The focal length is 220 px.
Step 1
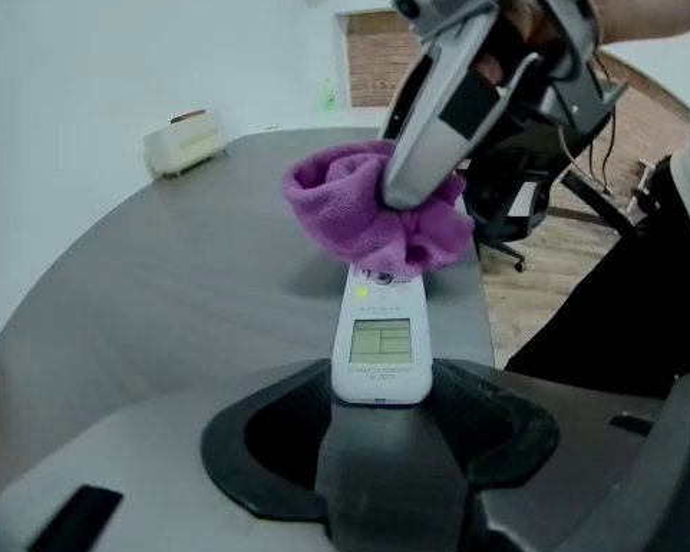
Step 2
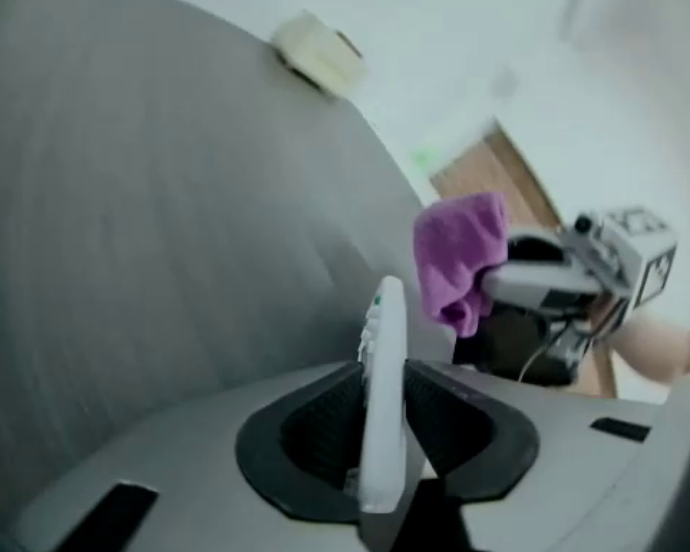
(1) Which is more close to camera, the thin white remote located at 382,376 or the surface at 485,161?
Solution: the thin white remote located at 382,376
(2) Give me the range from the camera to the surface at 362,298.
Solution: about 0.194 m
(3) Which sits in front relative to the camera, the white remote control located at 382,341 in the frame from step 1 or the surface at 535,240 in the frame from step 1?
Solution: the white remote control located at 382,341 in the frame from step 1
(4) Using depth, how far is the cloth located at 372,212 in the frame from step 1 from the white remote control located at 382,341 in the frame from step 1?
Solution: about 0.065 m
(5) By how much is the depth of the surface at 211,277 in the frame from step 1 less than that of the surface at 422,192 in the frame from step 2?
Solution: 0.668 m
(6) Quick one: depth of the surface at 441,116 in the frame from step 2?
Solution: about 1.022 m
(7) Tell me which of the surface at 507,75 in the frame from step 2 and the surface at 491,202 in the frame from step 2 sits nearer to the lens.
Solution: the surface at 491,202 in the frame from step 2
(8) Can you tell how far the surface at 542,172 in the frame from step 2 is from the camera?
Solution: about 0.968 m
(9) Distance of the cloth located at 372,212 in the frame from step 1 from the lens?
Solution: about 0.107 m
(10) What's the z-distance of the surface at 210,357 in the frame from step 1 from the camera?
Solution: about 0.136 m
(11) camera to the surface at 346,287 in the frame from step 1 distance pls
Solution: about 0.125 m
